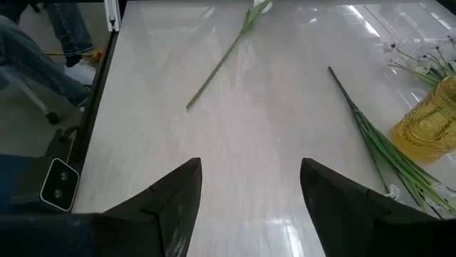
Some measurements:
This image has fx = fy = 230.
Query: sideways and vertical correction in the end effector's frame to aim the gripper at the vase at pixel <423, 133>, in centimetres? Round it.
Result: To line the gripper up with the vase at pixel <423, 133> in its own frame, it should move 22 centimetres right and 4 centimetres down.
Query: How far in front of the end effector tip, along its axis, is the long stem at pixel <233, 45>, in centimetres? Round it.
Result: Approx. 35 centimetres.
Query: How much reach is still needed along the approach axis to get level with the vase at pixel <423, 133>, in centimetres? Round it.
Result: 15 centimetres forward.
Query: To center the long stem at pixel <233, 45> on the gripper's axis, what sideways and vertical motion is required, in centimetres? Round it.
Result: The gripper should go 1 centimetre left and 5 centimetres up.
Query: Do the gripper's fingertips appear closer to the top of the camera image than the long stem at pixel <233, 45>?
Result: No.
